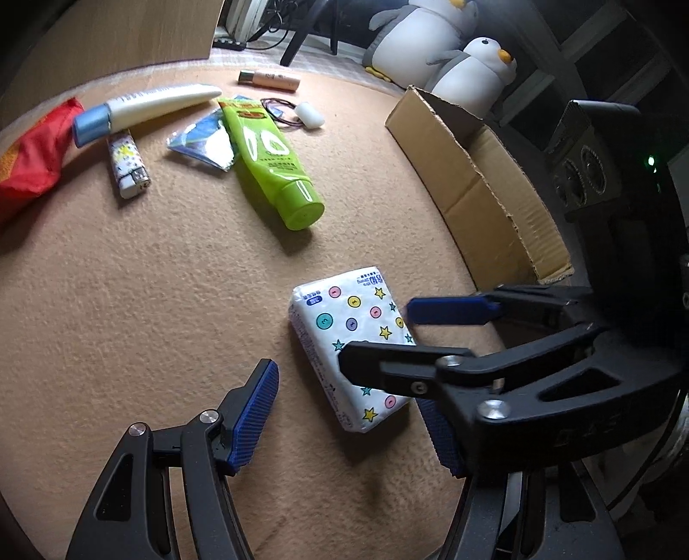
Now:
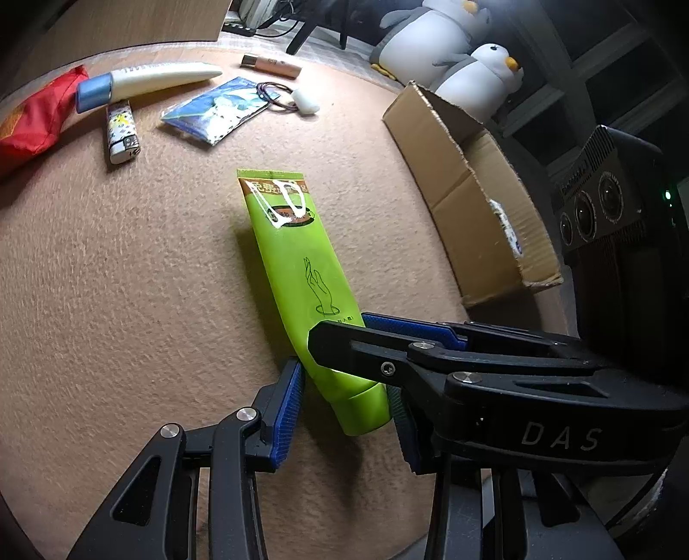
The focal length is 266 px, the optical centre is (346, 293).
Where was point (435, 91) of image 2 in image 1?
[432, 91]
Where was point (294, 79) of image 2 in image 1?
[293, 92]
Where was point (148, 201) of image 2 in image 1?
[167, 236]
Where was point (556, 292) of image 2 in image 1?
[567, 279]
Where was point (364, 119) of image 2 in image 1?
[368, 128]
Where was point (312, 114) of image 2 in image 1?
[318, 128]
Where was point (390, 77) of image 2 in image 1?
[386, 79]
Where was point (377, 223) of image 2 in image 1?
[395, 236]
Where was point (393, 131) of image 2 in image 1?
[398, 138]
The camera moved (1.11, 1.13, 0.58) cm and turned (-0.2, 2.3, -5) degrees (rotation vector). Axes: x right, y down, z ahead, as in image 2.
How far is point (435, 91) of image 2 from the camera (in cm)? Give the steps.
Same point in image 1: (432, 91)
Lens distortion: too large to triangulate
Depth ≈ 34.4 cm
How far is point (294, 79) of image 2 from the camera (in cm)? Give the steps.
Same point in image 1: (293, 92)
Lens distortion: too large to triangulate
Depth ≈ 23.3 cm
